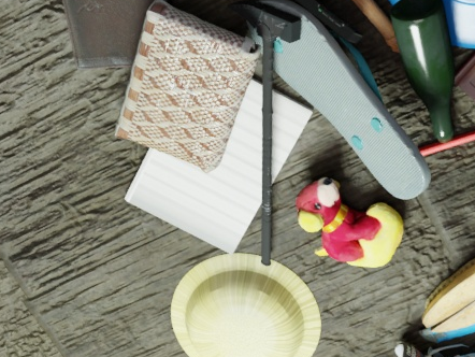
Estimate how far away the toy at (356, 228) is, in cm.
111.8
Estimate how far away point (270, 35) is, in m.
1.081
